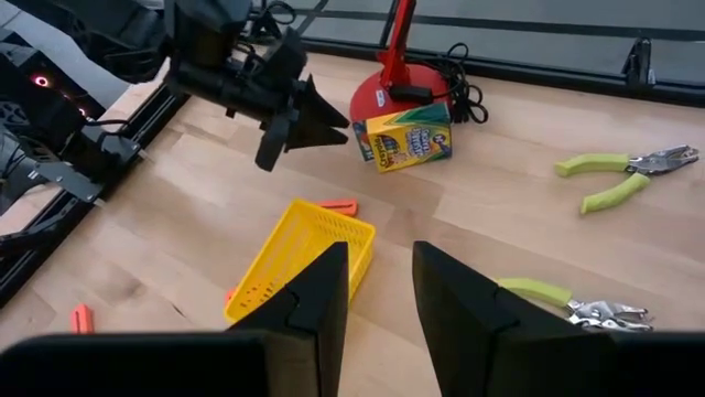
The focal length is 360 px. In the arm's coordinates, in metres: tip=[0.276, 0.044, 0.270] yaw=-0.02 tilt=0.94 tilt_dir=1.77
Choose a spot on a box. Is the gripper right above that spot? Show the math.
Box: pixel (408, 133)
Where the gripper would land: (448, 366)
Error right in the image ~ -0.011 m
Error up in the image ~ 0.251 m
Image right, in the arm's axes = (cos(yaw), sin(yaw)) = (cos(-0.02), sin(-0.02)) = (1.000, -0.020)
Image up, in the arm's axes = (-sin(yaw), cos(yaw)) = (0.020, 1.000)
Move = error right * image right + error up * image up = -0.011 * (1.000, -0.020) + 0.251 * (0.020, 1.000) = (-0.006, 0.251) m
New position = tip + move = (0.276, 0.044) + (-0.006, 0.251) = (0.270, 0.295) m
Length of the move = sqrt((-0.006)**2 + 0.251**2) = 0.251 m
Lined up (within 0.02 m)? 0.251 >= 0.02, so no
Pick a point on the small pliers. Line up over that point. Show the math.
Small pliers: pixel (666, 160)
Where the gripper would land: (448, 366)
Error right in the image ~ 0.255 m
Error up in the image ~ 0.193 m
Image right, in the arm's axes = (cos(yaw), sin(yaw)) = (cos(-0.02), sin(-0.02)) = (1.000, -0.020)
Image up, in the arm's axes = (-sin(yaw), cos(yaw)) = (0.020, 1.000)
Move = error right * image right + error up * image up = 0.255 * (1.000, -0.020) + 0.193 * (0.020, 1.000) = (0.259, 0.188) m
New position = tip + move = (0.276, 0.044) + (0.259, 0.188) = (0.535, 0.232) m
Length of the move = sqrt(0.259**2 + 0.188**2) = 0.320 m
Lined up to begin with (within 0.02 m)? 0.320 >= 0.02, so no
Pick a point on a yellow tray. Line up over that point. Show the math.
Yellow tray: pixel (312, 226)
Where the gripper would land: (448, 366)
Error right in the image ~ -0.142 m
Error up in the image ~ 0.160 m
Image right, in the arm's axes = (cos(yaw), sin(yaw)) = (cos(-0.02), sin(-0.02)) = (1.000, -0.020)
Image up, in the arm's axes = (-sin(yaw), cos(yaw)) = (0.020, 1.000)
Move = error right * image right + error up * image up = -0.142 * (1.000, -0.020) + 0.160 * (0.020, 1.000) = (-0.139, 0.163) m
New position = tip + move = (0.276, 0.044) + (-0.139, 0.163) = (0.137, 0.207) m
Length of the move = sqrt((-0.139)**2 + 0.163**2) = 0.214 m
Lined up to begin with (within 0.02 m)? 0.214 >= 0.02, so no
